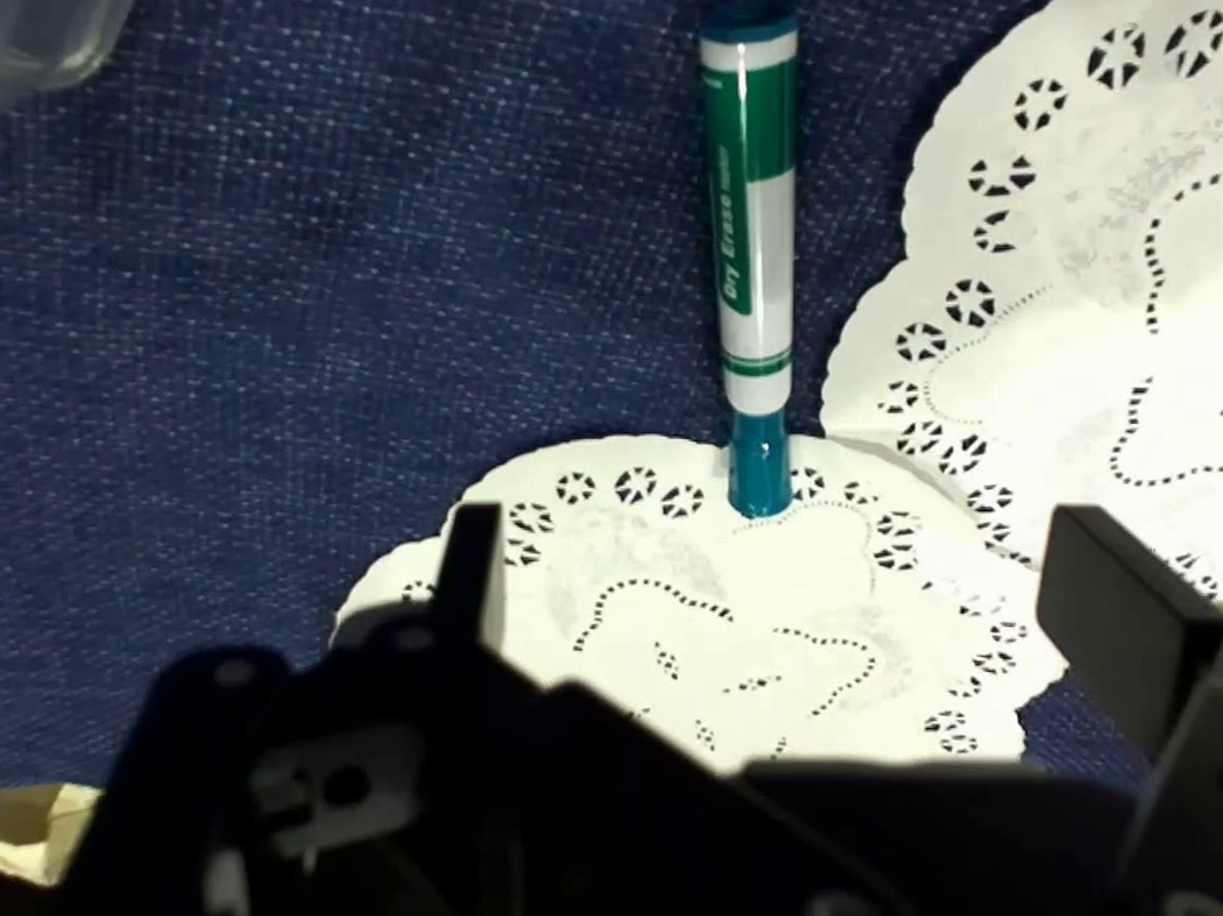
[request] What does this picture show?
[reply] A robot gripper is over a dark blue cloth with two white lacy paper doilies and a green dry erase marker on it.
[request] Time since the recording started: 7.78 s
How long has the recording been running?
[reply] The recording has been running for 7.78 seconds.
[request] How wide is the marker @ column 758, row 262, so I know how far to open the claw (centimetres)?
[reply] about 1.8 cm
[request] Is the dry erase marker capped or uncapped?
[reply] Capped
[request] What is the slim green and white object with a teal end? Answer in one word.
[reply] Marker
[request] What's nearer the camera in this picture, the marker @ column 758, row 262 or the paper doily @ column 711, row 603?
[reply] the marker
